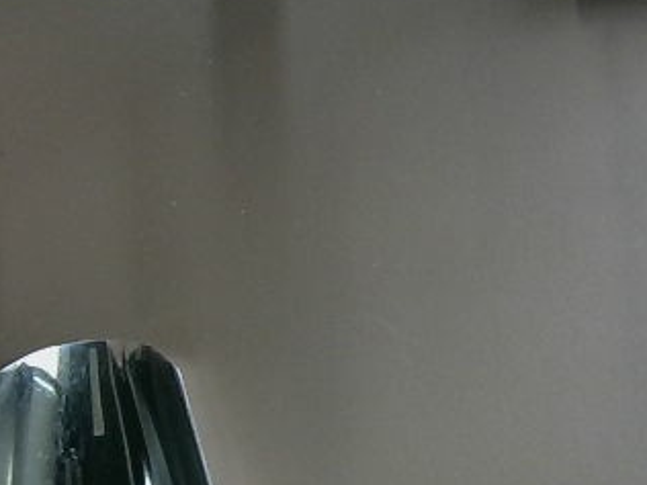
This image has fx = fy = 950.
measured depth of the spot at pixel [398, 350]: 355 millimetres
camera range to the spot at pixel [39, 62]: 366 millimetres
depth of the spot at pixel [93, 277]: 357 millimetres
